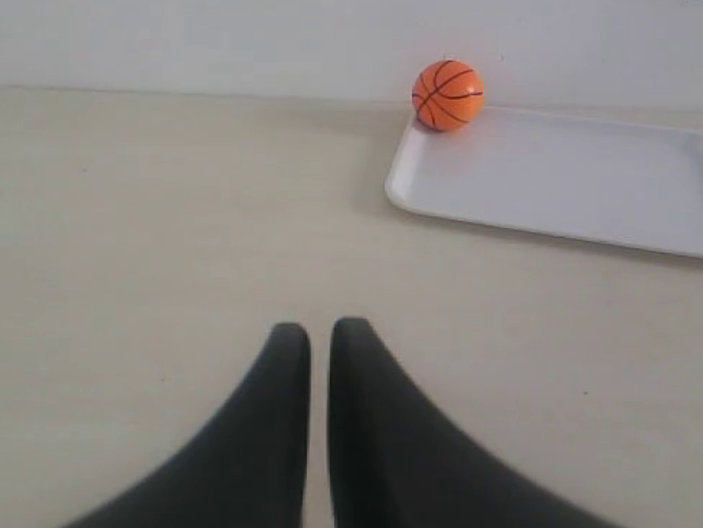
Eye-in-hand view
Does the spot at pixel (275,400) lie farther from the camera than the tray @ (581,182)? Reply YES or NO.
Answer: NO
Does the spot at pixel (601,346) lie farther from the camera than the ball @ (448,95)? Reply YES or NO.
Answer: NO
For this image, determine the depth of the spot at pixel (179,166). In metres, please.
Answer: 0.560 metres
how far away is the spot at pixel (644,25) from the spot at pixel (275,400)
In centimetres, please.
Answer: 63.7 centimetres
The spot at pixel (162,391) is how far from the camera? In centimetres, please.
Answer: 36.9 centimetres
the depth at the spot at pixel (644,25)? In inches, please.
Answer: 24.5 inches
